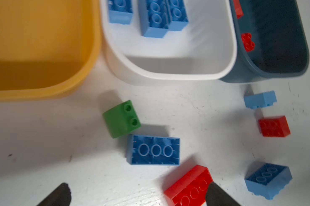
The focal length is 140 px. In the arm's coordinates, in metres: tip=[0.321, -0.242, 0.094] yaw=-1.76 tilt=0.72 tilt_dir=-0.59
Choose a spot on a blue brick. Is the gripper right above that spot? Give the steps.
Blue brick: at (153, 149)
Spot straight below the gripper: (113, 166)
Offset right in the image ~ 0.046 m
Offset up in the image ~ 0.018 m
Image right, in the arm's axes = (cos(yaw), sin(yaw)) = (cos(-1.76), sin(-1.76)) = (-0.188, -0.982)
Image up, in the arm's axes = (-sin(yaw), cos(yaw)) = (0.982, -0.188)
Move = offset right * image right + offset up * image up = 0.046 * (-0.188, -0.982) + 0.018 * (0.982, -0.188) = (0.009, -0.049) m
Target = tip + move = (0.321, -0.242) + (0.009, -0.049) = (0.330, -0.291) m
Distance to move = sqrt(0.009**2 + (-0.049)**2) = 0.050 m
Lined up (within 0.02 m)? 0.050 >= 0.02, so no
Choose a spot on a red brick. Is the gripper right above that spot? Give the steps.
Red brick: at (188, 192)
Spot straight below the gripper: (113, 166)
Offset right in the image ~ 0.092 m
Offset up in the image ~ -0.032 m
Image right, in the arm's axes = (cos(yaw), sin(yaw)) = (cos(-1.76), sin(-1.76)) = (-0.188, -0.982)
Image up, in the arm's axes = (-sin(yaw), cos(yaw)) = (0.982, -0.188)
Move = offset right * image right + offset up * image up = 0.092 * (-0.188, -0.982) + (-0.032) * (0.982, -0.188) = (-0.049, -0.084) m
Target = tip + move = (0.321, -0.242) + (-0.049, -0.084) = (0.272, -0.326) m
Distance to move = sqrt((-0.049)**2 + (-0.084)**2) = 0.097 m
Lined up (within 0.02 m)? 0.097 >= 0.02, so no
